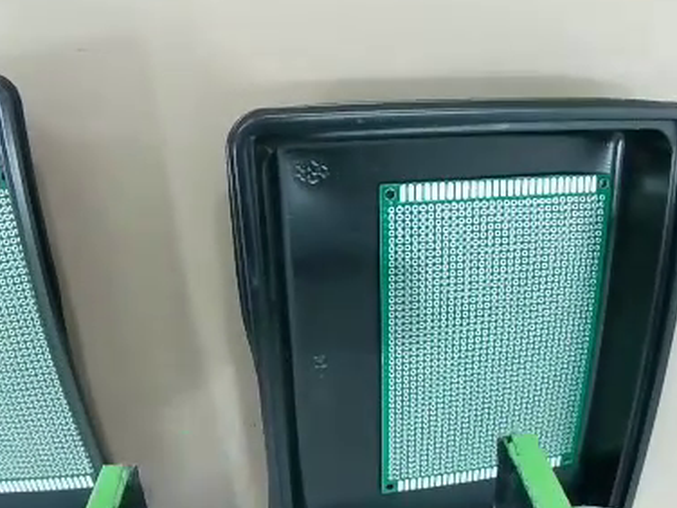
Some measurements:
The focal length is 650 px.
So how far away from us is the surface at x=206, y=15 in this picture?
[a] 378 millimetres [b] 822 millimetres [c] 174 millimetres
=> c
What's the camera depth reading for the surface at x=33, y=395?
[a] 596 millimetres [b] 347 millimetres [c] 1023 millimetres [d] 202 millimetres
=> d
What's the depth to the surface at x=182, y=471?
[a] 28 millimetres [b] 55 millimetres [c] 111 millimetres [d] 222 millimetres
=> d
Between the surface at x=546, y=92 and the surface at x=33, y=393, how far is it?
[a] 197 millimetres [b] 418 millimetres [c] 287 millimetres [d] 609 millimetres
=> a
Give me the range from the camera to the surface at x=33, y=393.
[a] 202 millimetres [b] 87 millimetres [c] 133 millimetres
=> a
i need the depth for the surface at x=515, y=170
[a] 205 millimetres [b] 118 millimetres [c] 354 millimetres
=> a
